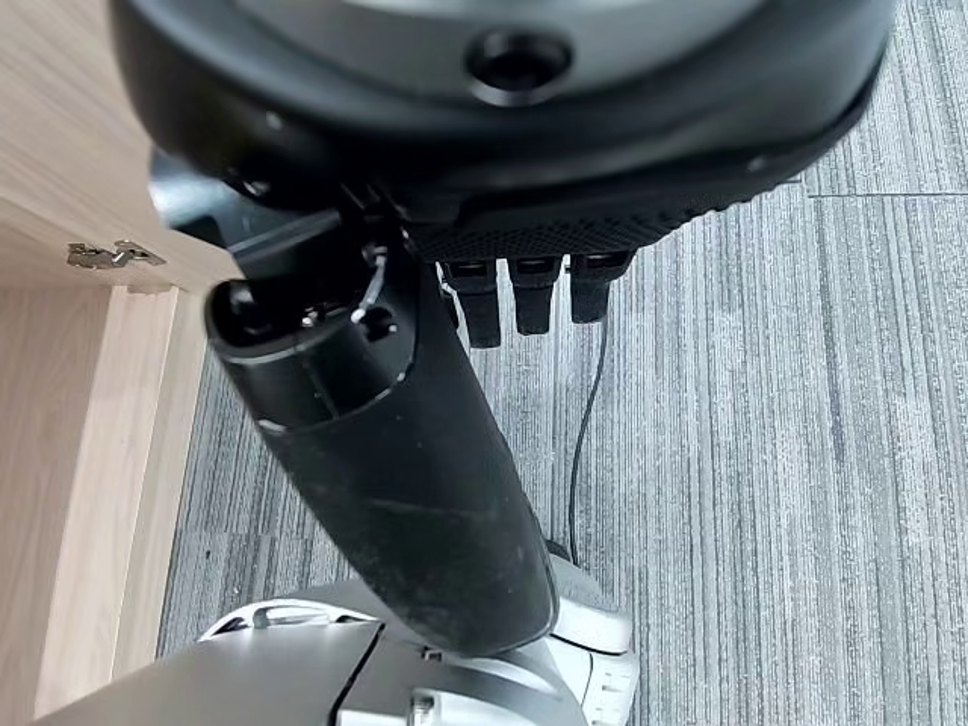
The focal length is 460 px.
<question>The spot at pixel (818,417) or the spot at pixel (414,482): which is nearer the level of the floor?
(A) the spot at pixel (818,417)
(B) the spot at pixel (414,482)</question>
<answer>A</answer>
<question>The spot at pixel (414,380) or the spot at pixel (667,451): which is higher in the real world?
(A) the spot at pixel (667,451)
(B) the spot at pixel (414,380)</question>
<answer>B</answer>
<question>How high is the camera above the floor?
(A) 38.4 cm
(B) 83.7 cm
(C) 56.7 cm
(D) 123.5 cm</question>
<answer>C</answer>
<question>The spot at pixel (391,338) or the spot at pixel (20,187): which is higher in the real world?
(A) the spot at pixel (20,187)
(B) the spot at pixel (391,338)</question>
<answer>B</answer>
